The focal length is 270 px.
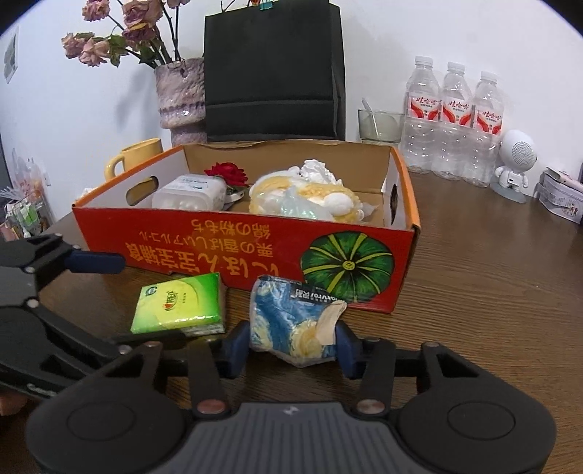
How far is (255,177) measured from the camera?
0.396 metres

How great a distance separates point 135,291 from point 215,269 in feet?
0.282

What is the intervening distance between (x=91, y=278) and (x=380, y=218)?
1.089 ft

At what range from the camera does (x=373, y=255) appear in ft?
0.519

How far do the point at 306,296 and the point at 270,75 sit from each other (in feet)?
1.342

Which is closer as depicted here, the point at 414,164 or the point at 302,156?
the point at 302,156

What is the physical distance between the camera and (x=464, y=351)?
153mm

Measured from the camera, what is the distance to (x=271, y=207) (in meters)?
0.218

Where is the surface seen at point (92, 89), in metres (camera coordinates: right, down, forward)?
(-0.710, -0.615, 0.610)

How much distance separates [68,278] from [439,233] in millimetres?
435

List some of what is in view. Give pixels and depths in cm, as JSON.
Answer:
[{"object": "red cardboard box", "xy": [218, 252], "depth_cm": 19.1}, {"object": "green tissue pack", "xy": [179, 303], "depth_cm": 17.6}, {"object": "blue tissue pack", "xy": [291, 321], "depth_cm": 14.0}]

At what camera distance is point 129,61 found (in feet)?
1.729

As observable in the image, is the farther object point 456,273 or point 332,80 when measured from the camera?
point 332,80

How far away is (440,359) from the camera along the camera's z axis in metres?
0.078

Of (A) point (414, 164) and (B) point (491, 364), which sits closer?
(B) point (491, 364)

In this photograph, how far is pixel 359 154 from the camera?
0.334 meters

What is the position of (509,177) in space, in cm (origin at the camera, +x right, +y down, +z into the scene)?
(41.1, -16.2, 37.3)

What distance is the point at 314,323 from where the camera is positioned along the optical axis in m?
0.138
